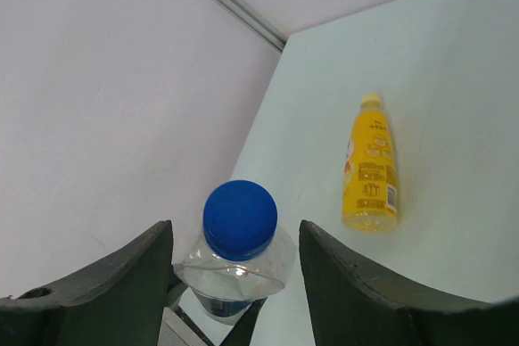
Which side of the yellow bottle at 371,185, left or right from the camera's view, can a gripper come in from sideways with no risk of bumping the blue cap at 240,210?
right
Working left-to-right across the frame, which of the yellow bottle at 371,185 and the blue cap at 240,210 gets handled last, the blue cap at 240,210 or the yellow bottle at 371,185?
the yellow bottle
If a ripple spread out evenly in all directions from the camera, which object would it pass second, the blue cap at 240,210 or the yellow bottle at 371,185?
the yellow bottle
